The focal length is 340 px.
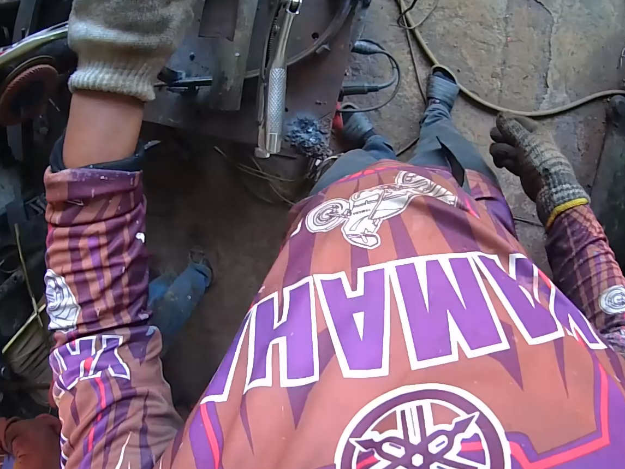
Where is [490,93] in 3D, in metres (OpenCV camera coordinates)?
(0.639, -0.523, 1.021)

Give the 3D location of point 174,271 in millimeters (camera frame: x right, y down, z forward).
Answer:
(-637, 166, 1459)

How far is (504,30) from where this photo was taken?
2.946 ft

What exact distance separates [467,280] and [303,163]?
3.710 feet

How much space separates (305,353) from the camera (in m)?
0.194

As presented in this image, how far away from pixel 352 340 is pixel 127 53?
9.35 inches

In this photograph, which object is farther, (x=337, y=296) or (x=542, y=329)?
(x=337, y=296)

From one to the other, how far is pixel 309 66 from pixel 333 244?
200mm

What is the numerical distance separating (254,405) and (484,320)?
14.7 cm

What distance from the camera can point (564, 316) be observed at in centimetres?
18.2

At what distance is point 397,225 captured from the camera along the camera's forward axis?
0.245 metres

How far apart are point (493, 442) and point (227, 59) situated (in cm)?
36.4

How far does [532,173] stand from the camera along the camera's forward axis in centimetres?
36.2

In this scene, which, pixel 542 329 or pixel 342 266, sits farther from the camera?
pixel 342 266

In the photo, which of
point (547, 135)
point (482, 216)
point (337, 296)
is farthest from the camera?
point (547, 135)

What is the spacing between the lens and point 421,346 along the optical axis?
0.607 ft

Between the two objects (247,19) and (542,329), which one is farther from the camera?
(247,19)

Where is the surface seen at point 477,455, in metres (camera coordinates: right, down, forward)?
(0.081, 0.107, 0.123)

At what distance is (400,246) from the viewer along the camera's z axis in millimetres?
234

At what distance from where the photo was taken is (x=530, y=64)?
0.932m

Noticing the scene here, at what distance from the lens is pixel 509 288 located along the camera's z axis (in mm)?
194

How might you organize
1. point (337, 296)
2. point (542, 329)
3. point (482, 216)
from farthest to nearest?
point (482, 216)
point (337, 296)
point (542, 329)

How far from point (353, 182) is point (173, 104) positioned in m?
0.245
